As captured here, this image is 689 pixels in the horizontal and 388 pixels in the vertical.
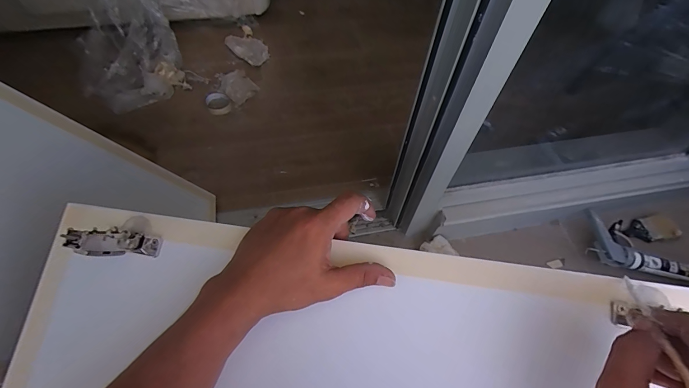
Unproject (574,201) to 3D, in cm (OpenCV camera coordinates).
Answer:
(59.4, 1.9, 84.8)

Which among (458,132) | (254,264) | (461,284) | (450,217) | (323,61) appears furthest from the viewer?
(323,61)

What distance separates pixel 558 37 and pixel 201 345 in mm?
1289

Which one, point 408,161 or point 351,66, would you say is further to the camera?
point 351,66

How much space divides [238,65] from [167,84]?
247 millimetres

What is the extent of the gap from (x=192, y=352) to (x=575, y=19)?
1309 mm

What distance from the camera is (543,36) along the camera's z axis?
3.518ft

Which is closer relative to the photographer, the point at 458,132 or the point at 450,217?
the point at 458,132

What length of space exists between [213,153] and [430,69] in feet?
2.285

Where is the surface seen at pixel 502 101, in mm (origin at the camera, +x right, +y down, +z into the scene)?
(560, -327, 1166)

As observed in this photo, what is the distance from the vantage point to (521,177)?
81.4 centimetres

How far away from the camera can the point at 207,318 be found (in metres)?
0.267

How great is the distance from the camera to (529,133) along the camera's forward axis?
1157 millimetres

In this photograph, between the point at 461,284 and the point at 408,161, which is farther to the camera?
the point at 408,161

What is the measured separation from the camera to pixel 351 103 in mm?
1110

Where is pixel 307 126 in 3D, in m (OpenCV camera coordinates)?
(-0.120, -0.218, 1.063)

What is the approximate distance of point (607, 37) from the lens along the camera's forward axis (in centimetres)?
98.9

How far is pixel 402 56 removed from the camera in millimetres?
1201

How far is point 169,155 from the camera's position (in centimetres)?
92.0

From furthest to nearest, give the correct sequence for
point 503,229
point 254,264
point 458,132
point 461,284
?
point 503,229 > point 458,132 > point 461,284 > point 254,264

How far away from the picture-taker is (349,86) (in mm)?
1139

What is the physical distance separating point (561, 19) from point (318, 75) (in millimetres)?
793

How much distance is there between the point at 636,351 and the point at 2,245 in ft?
1.733
